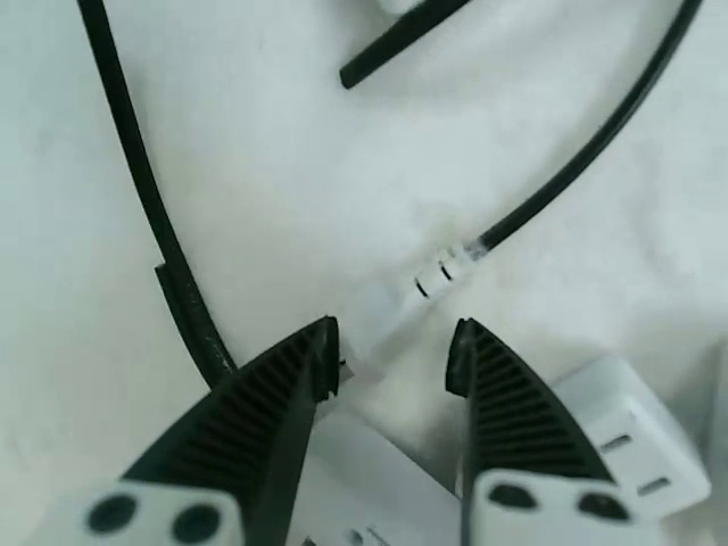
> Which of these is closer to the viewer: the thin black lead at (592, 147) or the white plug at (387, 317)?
The thin black lead
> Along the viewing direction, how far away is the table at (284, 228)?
141 mm
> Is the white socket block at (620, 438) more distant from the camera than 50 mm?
Yep
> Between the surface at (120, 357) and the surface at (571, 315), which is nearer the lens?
The surface at (571, 315)
